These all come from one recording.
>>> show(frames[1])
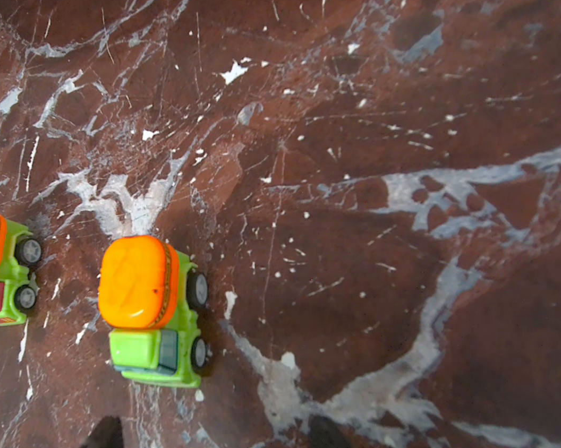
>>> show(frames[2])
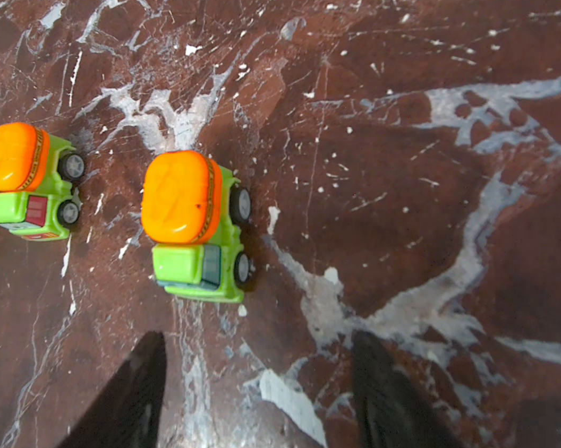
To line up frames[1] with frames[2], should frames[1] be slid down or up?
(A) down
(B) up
B
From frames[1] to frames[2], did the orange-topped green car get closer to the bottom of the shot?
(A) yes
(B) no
B
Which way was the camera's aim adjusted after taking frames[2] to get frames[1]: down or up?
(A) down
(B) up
B
